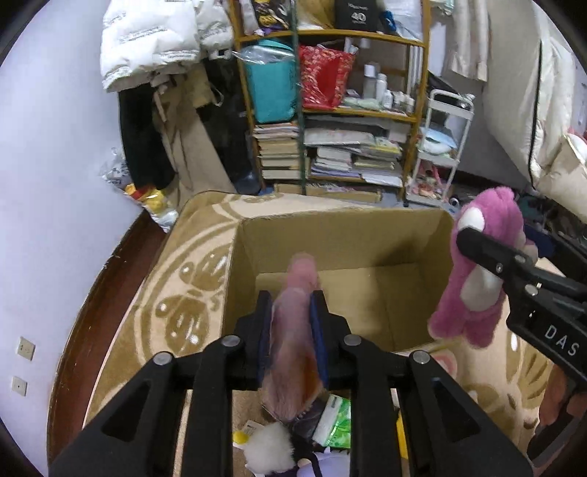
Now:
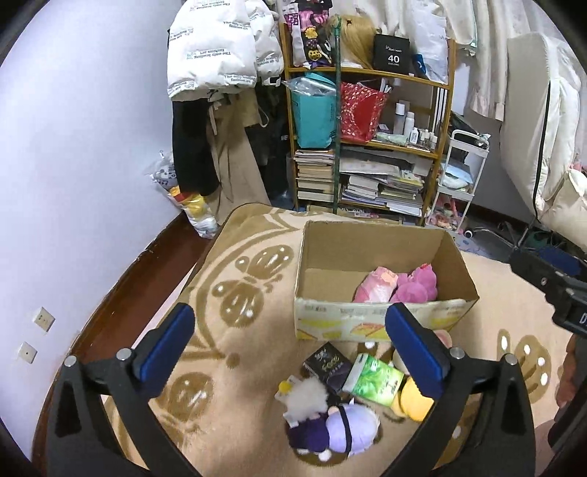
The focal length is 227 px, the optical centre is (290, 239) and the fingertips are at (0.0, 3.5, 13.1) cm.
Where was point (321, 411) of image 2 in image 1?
[287, 468]
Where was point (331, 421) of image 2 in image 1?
[301, 474]
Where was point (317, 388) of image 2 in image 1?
[280, 440]
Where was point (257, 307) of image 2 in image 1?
[203, 330]
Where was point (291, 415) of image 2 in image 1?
[253, 468]
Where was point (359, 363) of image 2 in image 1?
[332, 409]
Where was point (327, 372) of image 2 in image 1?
[292, 418]
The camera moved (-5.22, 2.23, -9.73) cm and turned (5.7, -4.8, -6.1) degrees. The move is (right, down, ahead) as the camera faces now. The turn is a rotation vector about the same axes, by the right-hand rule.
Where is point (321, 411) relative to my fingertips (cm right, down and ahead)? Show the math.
Match in image 1: (287, 468)
Lens distortion: too large to triangulate
Depth by eye ≈ 20.8 cm
Right of the camera ≈ 3.7 cm
Down from the camera ≈ 20.3 cm
Offset = (right, down, depth) − fingertips = (3.7, 20.3, 20.8) − (0.0, 3.5, 13.1) = (3.7, 16.8, 7.7) cm
Between the fingers? no
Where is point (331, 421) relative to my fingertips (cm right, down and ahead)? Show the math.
Match in image 1: (301, 474)
Lens distortion: too large to triangulate
Depth by eye ≈ 19.8 cm
Right of the camera ≈ 4.8 cm
Down from the camera ≈ 21.3 cm
Offset = (right, down, depth) − fingertips = (4.8, 21.3, 19.8) − (0.0, 3.5, 13.1) = (4.8, 17.8, 6.7) cm
Between the fingers? no
